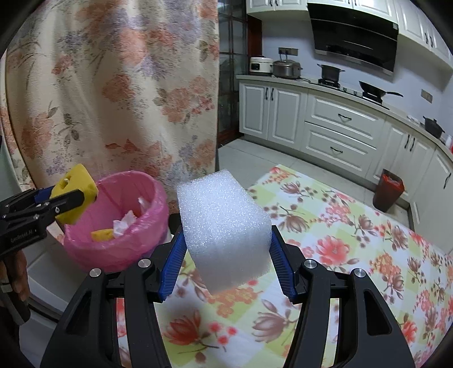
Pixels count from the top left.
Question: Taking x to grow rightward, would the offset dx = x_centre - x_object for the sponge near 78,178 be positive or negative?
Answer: Positive.

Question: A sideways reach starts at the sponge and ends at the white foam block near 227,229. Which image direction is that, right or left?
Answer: Right.

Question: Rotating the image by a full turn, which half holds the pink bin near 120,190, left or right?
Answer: Left.

